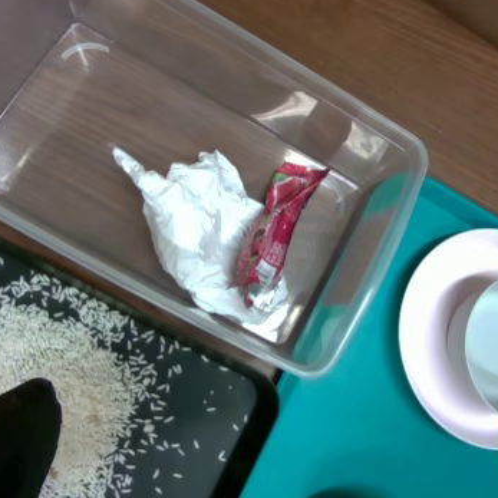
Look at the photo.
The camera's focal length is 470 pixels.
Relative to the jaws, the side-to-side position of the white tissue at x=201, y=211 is 62 millimetres to the left.
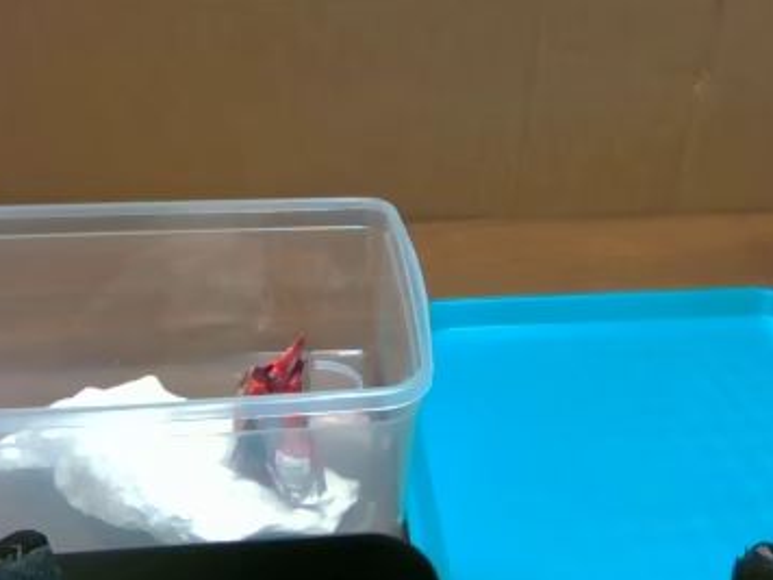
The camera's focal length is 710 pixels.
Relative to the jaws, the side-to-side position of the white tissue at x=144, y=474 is 93 millimetres to the left.
